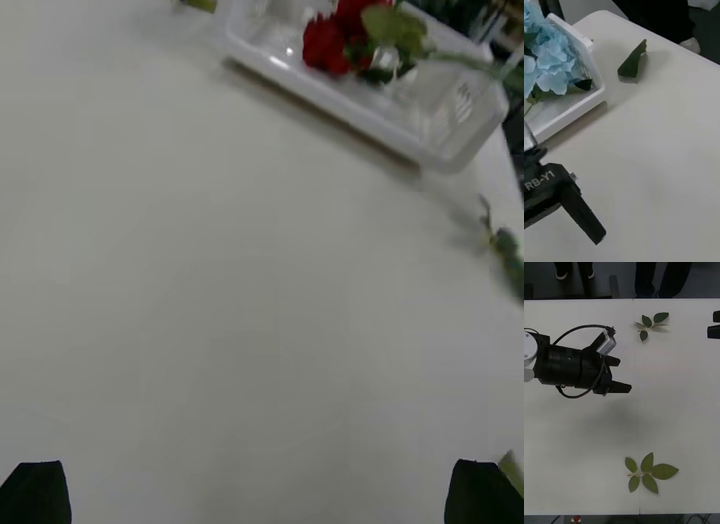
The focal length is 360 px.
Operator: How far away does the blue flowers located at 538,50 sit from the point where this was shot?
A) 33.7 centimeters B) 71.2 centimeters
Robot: B)
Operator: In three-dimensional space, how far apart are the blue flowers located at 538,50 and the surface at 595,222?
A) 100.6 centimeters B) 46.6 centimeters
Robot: B)
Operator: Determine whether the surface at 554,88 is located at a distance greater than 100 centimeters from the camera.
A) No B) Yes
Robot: A)
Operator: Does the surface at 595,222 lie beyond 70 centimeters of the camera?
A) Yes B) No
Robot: B)
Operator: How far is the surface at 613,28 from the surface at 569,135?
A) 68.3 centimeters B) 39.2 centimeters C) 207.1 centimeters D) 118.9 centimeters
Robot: B)
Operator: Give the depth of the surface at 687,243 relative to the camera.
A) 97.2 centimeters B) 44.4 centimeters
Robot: B)
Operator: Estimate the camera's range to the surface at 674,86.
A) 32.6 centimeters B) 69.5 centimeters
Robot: B)
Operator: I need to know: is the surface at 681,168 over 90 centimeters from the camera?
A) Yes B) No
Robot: B)
